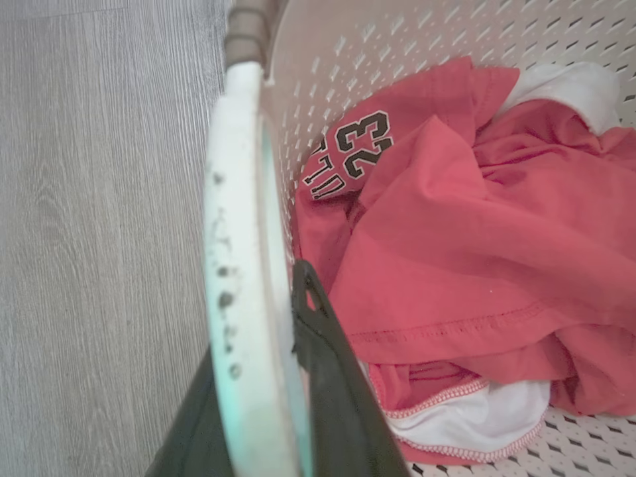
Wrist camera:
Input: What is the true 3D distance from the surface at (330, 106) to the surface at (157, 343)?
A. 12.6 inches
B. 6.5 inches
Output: A
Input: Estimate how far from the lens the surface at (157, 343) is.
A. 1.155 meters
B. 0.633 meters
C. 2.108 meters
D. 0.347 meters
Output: D
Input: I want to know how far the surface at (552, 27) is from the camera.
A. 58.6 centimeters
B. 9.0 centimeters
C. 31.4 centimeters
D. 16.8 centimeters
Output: D
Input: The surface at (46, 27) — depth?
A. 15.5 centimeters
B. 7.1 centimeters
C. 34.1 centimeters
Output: C
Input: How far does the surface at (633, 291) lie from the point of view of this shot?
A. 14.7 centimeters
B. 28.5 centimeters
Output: A
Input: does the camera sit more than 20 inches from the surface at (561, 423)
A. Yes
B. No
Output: B
